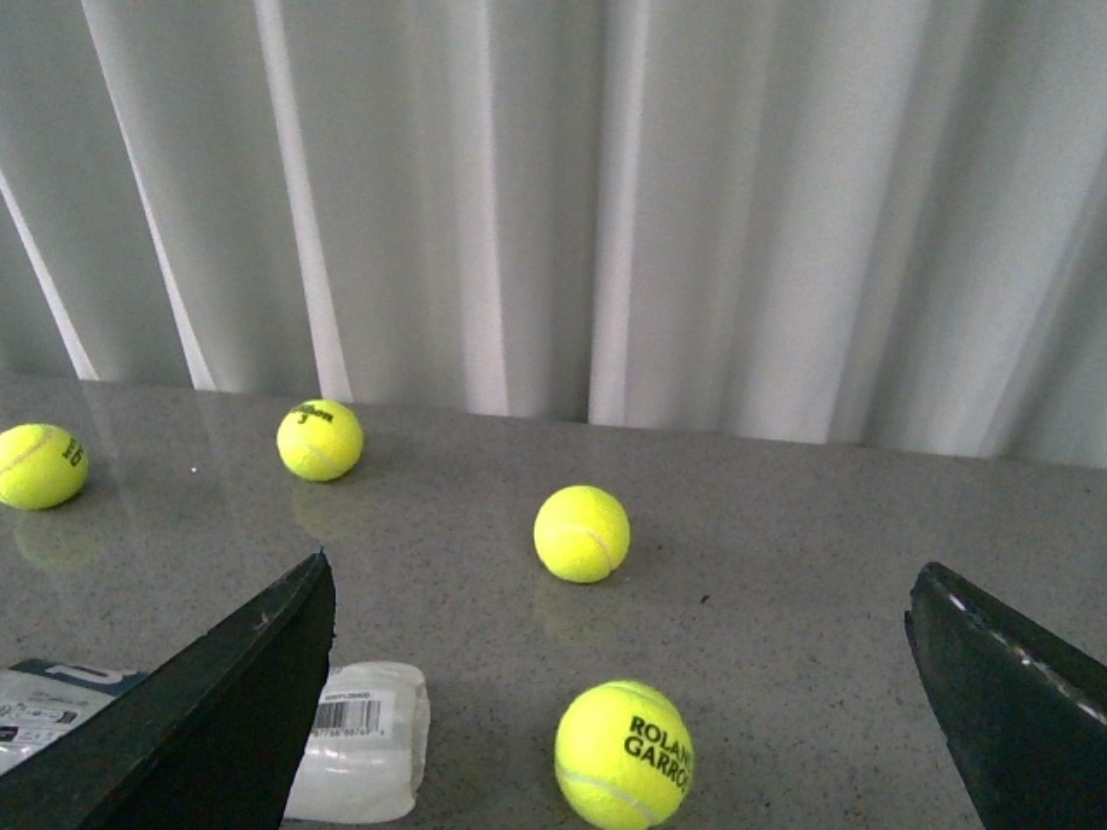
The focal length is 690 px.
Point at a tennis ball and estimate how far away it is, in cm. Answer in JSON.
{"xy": [625, 756], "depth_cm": 30.7}
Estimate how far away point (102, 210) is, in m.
0.65
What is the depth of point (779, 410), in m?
0.67
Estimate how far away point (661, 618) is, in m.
0.47
